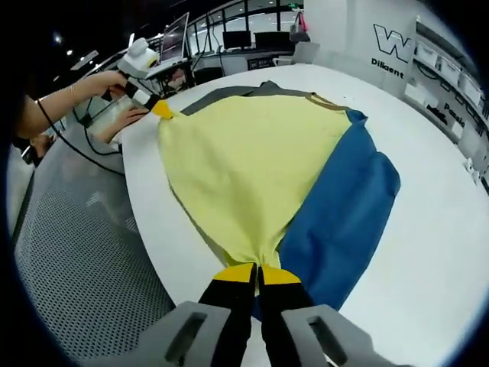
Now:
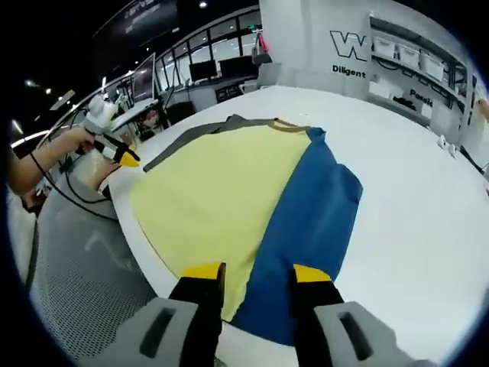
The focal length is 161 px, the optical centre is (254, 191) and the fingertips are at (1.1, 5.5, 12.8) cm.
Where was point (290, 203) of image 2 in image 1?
[329, 181]
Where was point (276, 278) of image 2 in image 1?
[304, 259]
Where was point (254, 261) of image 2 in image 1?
[285, 233]
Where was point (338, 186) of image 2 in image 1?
[378, 176]
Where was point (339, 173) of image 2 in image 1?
[380, 162]
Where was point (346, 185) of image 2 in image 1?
[386, 176]
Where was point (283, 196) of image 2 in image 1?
[323, 171]
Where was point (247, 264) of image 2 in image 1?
[281, 233]
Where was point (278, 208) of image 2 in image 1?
[318, 182]
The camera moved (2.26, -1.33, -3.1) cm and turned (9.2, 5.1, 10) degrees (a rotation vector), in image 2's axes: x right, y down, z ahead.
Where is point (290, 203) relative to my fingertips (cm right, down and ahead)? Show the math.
Same point in image 1: (329, 181)
Lens distortion: too large to triangulate
Estimated depth ≈ 21.1 cm
Right of the camera ≈ 4.9 cm
Down from the camera ≈ 1.7 cm
Offset = (right, down, depth) − fingertips = (4.9, 1.7, 21.1) − (1.1, 5.5, 12.8) = (3.8, -3.8, 8.3) cm
Would the fingertips close on that exact spot? no
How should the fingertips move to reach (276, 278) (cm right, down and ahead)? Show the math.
Same point in image 1: (304, 259)
Lens distortion: too large to triangulate
Estimated depth ≈ 14.8 cm
Right of the camera ≈ 2.2 cm
Down from the camera ≈ 9.0 cm
Offset = (right, down, depth) − fingertips = (2.2, 9.0, 14.8) − (1.1, 5.5, 12.8) = (1.1, 3.5, 2.0) cm
Would the fingertips close on that exact spot? no
